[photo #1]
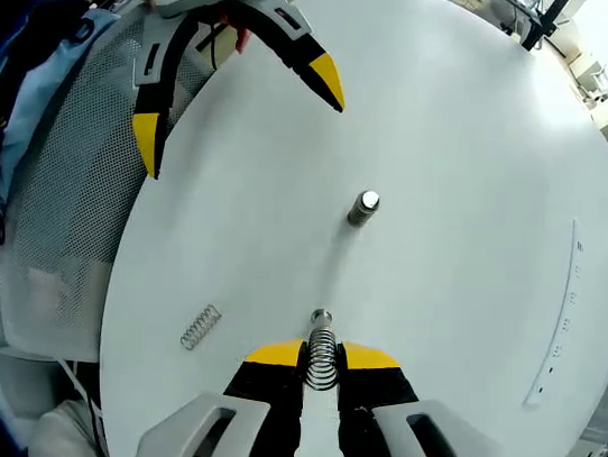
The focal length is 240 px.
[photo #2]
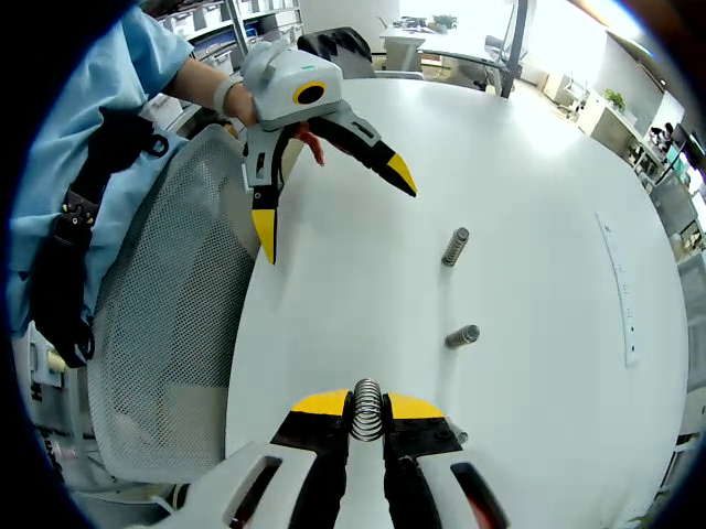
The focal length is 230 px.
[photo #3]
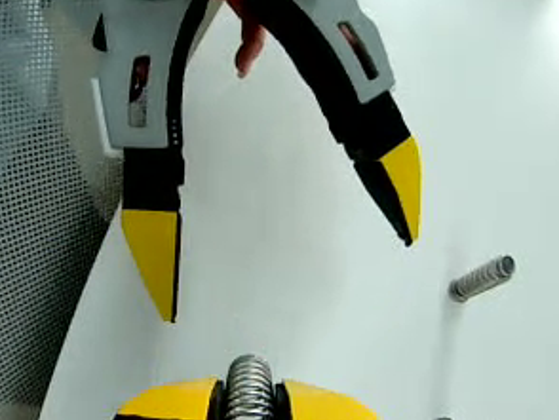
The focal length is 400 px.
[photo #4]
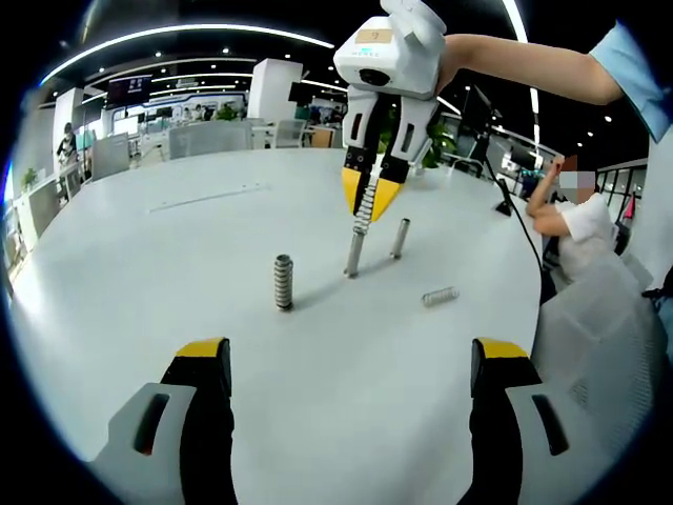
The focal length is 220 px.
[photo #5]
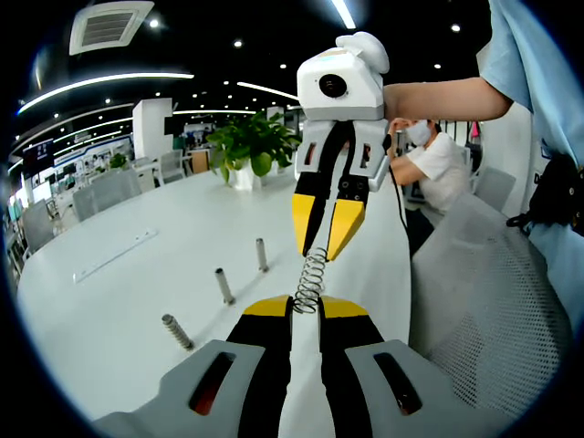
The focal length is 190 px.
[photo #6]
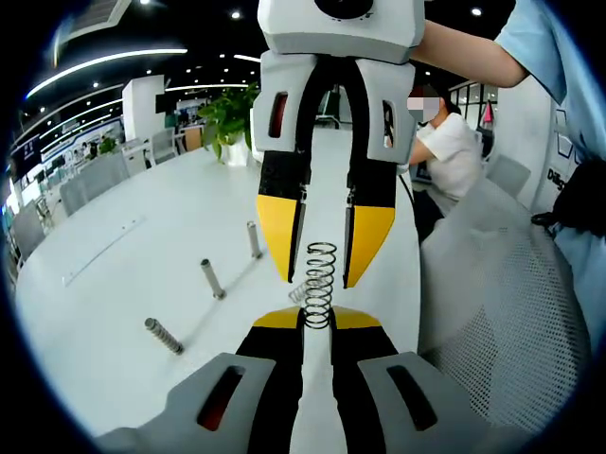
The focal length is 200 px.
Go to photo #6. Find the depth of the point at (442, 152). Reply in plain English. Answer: The point at (442, 152) is at a depth of 25.3 inches.
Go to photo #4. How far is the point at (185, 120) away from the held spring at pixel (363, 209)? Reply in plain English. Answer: In the real scene, the point at (185, 120) and the held spring at pixel (363, 209) are separated by 241.9 inches, point to point.
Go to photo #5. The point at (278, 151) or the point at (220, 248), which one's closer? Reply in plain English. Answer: When the point at (220, 248) and the point at (278, 151) are compared by distance to the camera, the closer is the point at (220, 248).
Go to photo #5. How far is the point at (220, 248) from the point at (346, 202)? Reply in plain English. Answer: The actual distance between the point at (220, 248) and the point at (346, 202) is close to 11.9 inches.
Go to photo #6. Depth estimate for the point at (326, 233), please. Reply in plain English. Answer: Seen from the camera, the point at (326, 233) lies at a depth of 13.2 inches.
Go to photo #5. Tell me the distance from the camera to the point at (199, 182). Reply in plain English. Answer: The depth of the point at (199, 182) is 35.7 inches.
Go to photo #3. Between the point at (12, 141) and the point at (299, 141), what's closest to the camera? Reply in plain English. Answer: Of the point at (12, 141) and the point at (299, 141), the lower depth value goes to the point at (12, 141).
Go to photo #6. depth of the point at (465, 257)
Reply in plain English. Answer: The estimated depth of the point at (465, 257) from the camera is 7.6 inches.
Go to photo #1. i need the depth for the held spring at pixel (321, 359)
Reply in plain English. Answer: Looking through the camera, the held spring at pixel (321, 359) is about 3.6 inches away.
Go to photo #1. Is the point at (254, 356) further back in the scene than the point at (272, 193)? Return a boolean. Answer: False
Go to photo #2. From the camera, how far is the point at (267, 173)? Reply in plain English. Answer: Measured from the camera, the point at (267, 173) is 6.9 inches away.
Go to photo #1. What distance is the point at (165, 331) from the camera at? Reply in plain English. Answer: The picture puts the point at (165, 331) at a depth of 7.7 inches.
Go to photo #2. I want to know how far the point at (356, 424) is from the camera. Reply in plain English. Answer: From the lens, the point at (356, 424) is about 3.4 inches away.
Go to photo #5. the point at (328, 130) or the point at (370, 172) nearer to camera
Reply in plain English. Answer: Comparing the point at (328, 130) and the point at (370, 172), the smaller distance from the camera belongs to the point at (370, 172).
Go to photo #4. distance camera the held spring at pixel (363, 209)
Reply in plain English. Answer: The camera is separated from the held spring at pixel (363, 209) by 8.5 inches.
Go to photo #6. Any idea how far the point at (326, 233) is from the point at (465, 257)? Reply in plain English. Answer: Measured point to point, the point at (326, 233) and the point at (465, 257) are 8.7 inches apart.
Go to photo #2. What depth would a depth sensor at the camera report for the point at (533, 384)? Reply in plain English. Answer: The distance between the lens and the point at (533, 384) is 7.5 inches.
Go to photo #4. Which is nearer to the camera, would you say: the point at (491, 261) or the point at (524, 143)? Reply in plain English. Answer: For the point at (491, 261) versus the point at (524, 143), closer to the camera is the point at (491, 261).
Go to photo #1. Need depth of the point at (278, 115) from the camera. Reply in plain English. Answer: Measured from the camera, the point at (278, 115) is 8.9 inches away.
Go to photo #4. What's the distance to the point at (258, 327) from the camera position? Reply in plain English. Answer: The camera sees the point at (258, 327) at a depth of 6.9 inches.
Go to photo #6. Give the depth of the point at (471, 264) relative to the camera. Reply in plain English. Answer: The distance between the camera and the point at (471, 264) comes out to 7.1 inches.
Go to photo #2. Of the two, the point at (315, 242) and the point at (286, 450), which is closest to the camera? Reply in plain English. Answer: Comparing how far the point at (315, 242) and the point at (286, 450) are from the camera, the nearer is the point at (286, 450).
